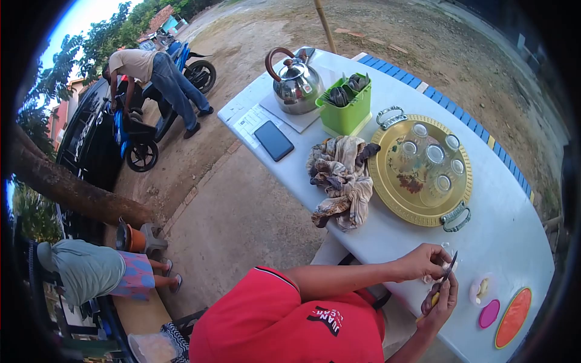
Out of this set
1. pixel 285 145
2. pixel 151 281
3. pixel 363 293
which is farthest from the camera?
pixel 151 281

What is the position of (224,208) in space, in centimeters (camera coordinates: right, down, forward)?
(-54.0, 17.0, 138.2)

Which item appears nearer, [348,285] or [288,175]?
[348,285]

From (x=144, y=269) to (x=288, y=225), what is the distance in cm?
119.8

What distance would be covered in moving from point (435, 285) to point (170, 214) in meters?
2.040

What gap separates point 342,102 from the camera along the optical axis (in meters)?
0.388

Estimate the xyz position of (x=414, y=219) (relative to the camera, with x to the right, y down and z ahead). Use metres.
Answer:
(0.289, 0.077, 0.372)

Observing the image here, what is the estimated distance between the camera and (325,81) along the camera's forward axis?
57.6cm

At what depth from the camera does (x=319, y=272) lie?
0.330 meters

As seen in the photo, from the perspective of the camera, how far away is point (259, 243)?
119.7cm

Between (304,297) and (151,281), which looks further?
(151,281)

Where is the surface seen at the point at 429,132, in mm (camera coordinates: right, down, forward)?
(411, -165, 431)

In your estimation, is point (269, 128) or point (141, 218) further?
point (141, 218)

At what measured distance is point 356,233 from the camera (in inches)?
17.12

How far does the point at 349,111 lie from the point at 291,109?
25.6 centimetres

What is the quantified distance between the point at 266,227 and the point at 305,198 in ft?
2.502

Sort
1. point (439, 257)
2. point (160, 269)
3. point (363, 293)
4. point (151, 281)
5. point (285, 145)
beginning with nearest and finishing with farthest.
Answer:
1. point (439, 257)
2. point (363, 293)
3. point (285, 145)
4. point (151, 281)
5. point (160, 269)

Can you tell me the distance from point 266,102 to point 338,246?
594mm

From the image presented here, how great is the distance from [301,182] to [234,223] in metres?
0.936

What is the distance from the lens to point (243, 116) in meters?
0.694

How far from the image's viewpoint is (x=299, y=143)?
573mm

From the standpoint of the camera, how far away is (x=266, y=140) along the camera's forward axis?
60.5cm

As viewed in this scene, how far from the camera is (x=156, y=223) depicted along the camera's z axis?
157.4cm
